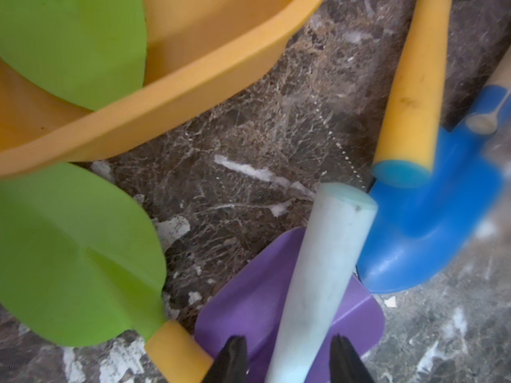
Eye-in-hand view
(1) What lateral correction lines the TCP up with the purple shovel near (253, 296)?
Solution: 17 millimeters left
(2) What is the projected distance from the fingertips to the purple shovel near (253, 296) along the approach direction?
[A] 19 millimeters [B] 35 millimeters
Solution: [B] 35 millimeters
